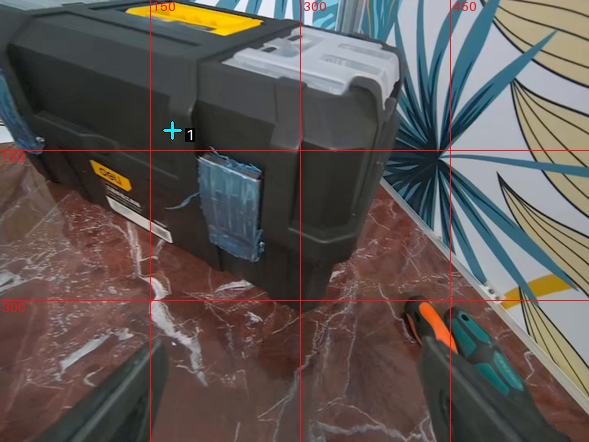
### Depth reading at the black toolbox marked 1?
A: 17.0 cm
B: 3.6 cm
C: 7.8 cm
A

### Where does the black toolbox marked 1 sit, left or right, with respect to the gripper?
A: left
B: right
A

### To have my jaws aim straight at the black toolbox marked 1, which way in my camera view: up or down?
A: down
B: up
B

